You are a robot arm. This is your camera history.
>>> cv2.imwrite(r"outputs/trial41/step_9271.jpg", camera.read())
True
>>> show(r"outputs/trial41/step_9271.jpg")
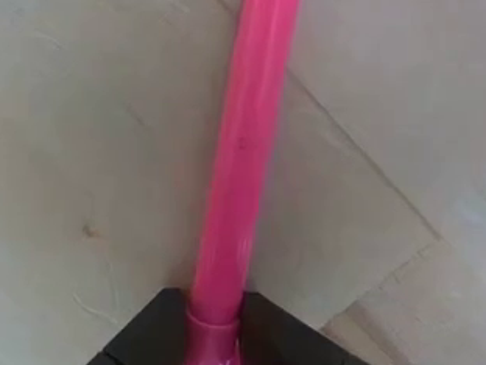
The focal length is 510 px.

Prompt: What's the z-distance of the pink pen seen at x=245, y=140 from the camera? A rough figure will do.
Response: 4 inches.

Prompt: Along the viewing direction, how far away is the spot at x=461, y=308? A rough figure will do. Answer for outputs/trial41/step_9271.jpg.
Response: 4 inches.

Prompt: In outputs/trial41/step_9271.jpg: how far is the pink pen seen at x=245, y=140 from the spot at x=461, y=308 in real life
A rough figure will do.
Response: 2 inches.

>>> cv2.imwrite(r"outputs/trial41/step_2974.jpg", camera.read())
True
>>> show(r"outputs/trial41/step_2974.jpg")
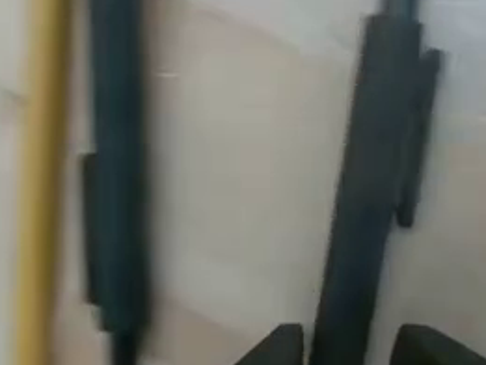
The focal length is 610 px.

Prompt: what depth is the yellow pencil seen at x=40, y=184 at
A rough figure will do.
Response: 5 inches.

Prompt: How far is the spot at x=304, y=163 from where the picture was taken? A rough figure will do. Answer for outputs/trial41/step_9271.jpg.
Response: 4 inches.

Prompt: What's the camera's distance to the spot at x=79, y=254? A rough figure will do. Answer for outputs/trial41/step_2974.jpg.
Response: 5 inches.

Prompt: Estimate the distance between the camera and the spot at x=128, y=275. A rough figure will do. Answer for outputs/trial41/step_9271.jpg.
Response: 4 inches.

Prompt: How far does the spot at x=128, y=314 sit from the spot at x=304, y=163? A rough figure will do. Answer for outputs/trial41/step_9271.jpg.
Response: 2 inches.

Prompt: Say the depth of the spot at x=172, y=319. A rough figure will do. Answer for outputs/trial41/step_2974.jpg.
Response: 5 inches.

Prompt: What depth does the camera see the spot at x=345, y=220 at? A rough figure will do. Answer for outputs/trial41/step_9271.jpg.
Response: 4 inches.

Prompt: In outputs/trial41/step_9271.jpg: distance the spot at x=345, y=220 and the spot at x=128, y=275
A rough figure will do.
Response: 2 inches.

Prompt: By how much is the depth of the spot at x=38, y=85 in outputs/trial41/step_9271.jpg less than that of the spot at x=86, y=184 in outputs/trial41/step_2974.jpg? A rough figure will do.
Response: 1 inch.

